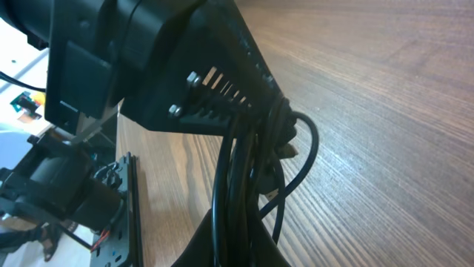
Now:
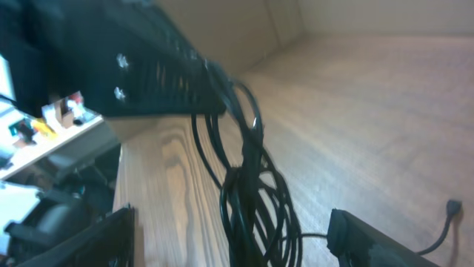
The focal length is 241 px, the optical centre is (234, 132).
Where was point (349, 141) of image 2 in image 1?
[353, 56]
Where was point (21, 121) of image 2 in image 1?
[20, 95]
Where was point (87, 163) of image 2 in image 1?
[95, 131]
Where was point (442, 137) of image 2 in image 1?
[462, 32]
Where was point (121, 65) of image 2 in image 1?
moved
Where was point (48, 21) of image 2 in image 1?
moved
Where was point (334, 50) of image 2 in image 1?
out of view
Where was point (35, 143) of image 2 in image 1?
[39, 116]
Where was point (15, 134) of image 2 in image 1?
[19, 109]
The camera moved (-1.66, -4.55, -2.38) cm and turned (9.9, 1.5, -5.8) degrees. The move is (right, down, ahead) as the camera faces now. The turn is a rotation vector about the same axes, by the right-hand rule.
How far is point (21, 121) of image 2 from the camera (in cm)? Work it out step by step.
Same point in image 1: (20, 95)
Lens distortion: small
With the camera's turn undone = (20, 95) rotated by (-9.9, -1.5, 5.8) degrees = (16, 115)
Shift in y = 115 − 121 = -6 px, too small to triangulate
Depth ≈ 195.6 cm
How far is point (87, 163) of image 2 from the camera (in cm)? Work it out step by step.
Same point in image 1: (95, 131)
Lens distortion: small
With the camera's turn undone = (95, 131) rotated by (-9.9, -1.5, 5.8) degrees = (84, 158)
Shift in y = 158 − 163 = -5 px, too small to triangulate
Depth ≈ 203.1 cm
